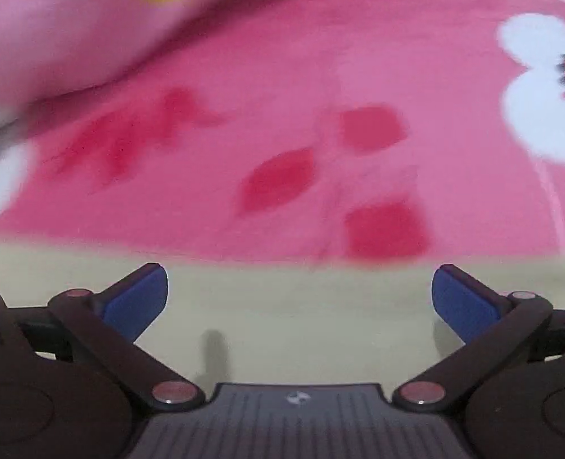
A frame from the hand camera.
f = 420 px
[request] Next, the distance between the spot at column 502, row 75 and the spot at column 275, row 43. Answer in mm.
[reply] About 191 mm, straight-line.
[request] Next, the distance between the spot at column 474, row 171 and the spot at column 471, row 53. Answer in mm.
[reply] About 132 mm, straight-line.
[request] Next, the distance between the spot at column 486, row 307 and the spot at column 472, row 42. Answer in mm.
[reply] About 289 mm, straight-line.
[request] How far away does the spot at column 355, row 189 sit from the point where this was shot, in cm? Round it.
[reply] Roughly 24 cm.
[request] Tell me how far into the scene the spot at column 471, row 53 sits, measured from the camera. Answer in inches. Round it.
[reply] Approximately 12 in.
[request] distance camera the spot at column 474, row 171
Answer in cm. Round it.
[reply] The camera is 23 cm from the spot at column 474, row 171.
